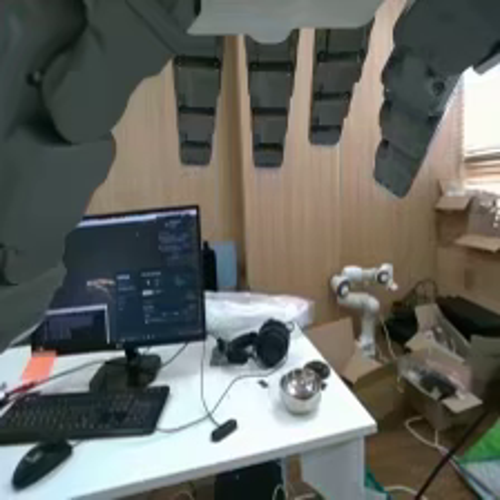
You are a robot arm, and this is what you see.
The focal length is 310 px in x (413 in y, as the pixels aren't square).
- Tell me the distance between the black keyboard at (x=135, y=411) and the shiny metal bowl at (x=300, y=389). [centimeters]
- ~42.9 cm
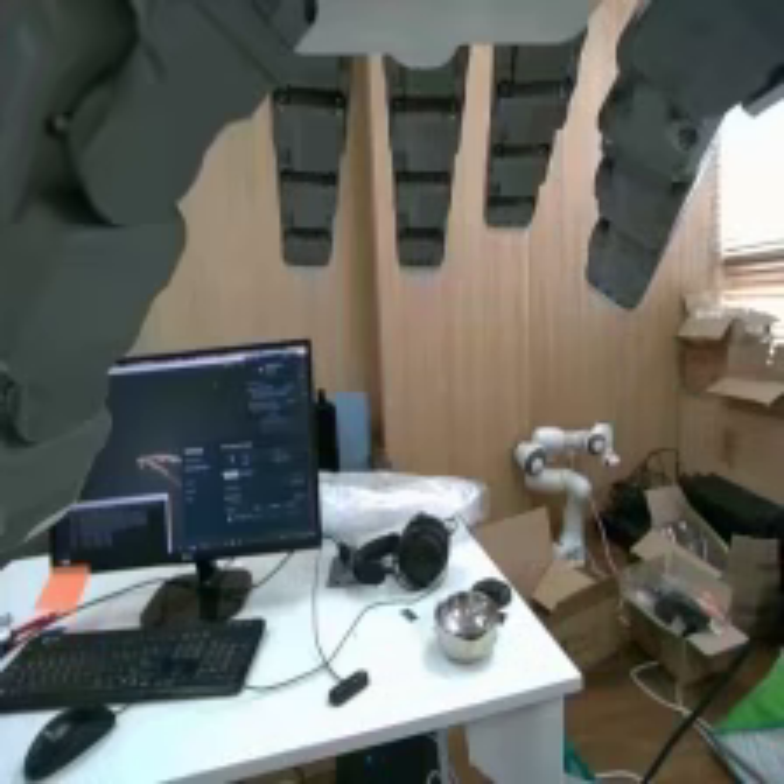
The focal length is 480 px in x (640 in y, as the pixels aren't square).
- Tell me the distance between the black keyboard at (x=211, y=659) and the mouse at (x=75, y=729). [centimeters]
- ~19.6 cm
